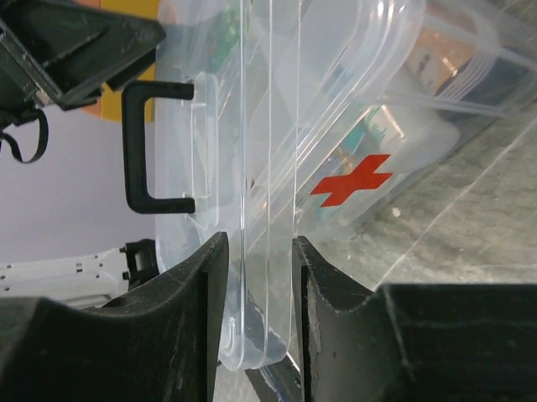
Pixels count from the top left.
Is the black handle located at x=138, y=92 on the gripper's line, within 5 centimetres?
[a] Yes
[b] No
b
Determine if the end effector, advanced 7 centimetres along its pointing direction, would still be short of the black handle located at x=138, y=92.
[a] No
[b] Yes
b
